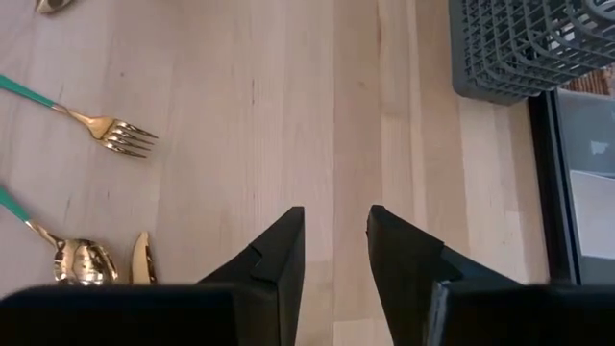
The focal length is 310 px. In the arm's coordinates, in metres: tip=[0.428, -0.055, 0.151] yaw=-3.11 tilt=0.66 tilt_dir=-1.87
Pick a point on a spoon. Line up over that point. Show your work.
Spoon: pixel (81, 259)
Going straight down, the gripper lands at: (274, 242)
Error right in the picture ≈ -0.130 m
Error up in the picture ≈ -0.015 m
Picture right, in the arm's axes = (cos(yaw), sin(yaw)) = (cos(-3.11), sin(-3.11)) = (-1.000, -0.032)
Picture up, in the arm's axes = (-sin(yaw), cos(yaw)) = (0.032, -1.000)
Move = error right * picture right + error up * picture up = -0.130 * (-1.000, -0.032) + (-0.015) * (0.032, -1.000) = (0.130, 0.019) m
Goal = tip + move = (0.428, -0.055) + (0.130, 0.019) = (0.558, -0.036) m
Distance to move = sqrt(0.130^2 + 0.019^2) = 0.131 m
Lined up before the move (within 0.02 m)? 0.131 >= 0.02, so no
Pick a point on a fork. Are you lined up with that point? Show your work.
Fork: pixel (107, 130)
Going straight down, the gripper lands at: (274, 242)
Error right in the picture ≈ -0.130 m
Error up in the picture ≈ 0.078 m
Picture right, in the arm's axes = (cos(yaw), sin(yaw)) = (cos(-3.11), sin(-3.11)) = (-1.000, -0.032)
Picture up, in the arm's axes = (-sin(yaw), cos(yaw)) = (0.032, -1.000)
Move = error right * picture right + error up * picture up = -0.130 * (-1.000, -0.032) + 0.078 * (0.032, -1.000) = (0.132, -0.074) m
Goal = tip + move = (0.428, -0.055) + (0.132, -0.074) = (0.560, -0.129) m
Distance to move = sqrt(0.132^2 + (-0.074)^2) = 0.151 m
Lined up (within 0.02 m)? 0.151 >= 0.02, so no
